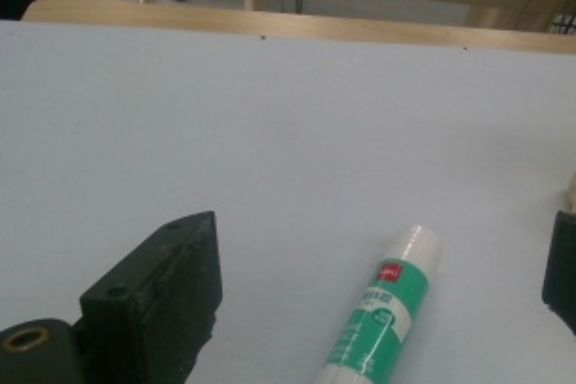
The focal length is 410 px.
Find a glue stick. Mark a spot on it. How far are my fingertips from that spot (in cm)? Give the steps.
Where the fingertips would meet: at (377, 251), depth ≈ 11.2 cm
Glue stick: at (375, 329), depth ≈ 15.7 cm
Forward = object depth - fingertip depth = 15.7 - 11.2 = 4.5 cm
Right of the fingertips ≈ 0.3 cm
Down from the fingertips ≈ 3.2 cm
Distance = sqrt(forward^2 + right^2 + down^2) = sqrt(4.5^2 + 0.3^2 + 3.2^2) = 5.5 cm
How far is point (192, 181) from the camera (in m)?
0.227
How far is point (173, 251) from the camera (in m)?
0.078
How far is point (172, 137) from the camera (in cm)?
24.8
